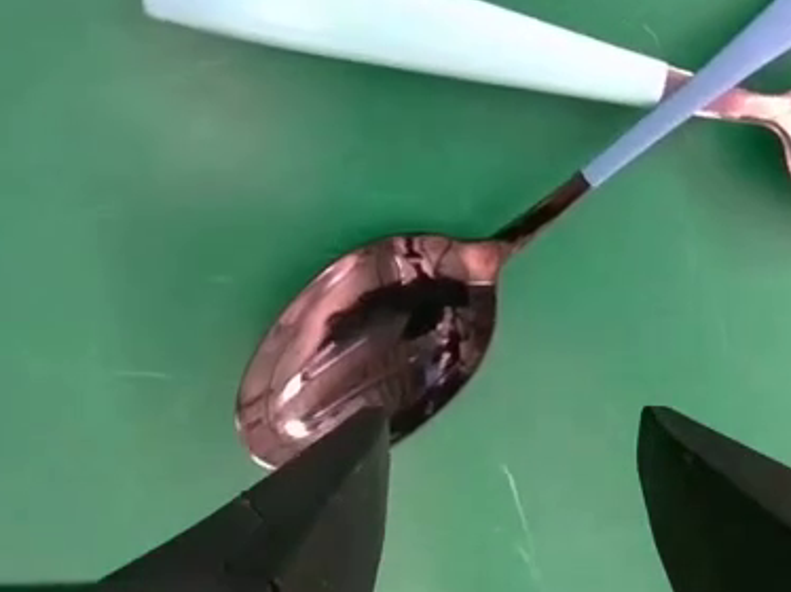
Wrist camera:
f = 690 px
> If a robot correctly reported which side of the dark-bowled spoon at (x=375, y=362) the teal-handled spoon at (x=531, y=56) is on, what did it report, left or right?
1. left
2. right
2.
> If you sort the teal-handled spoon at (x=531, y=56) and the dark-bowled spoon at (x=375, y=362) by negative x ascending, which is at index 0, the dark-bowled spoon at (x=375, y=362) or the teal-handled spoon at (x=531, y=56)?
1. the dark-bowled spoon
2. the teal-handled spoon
2.
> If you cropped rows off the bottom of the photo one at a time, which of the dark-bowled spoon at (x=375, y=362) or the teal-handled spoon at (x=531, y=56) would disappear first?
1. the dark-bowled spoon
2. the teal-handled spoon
1.
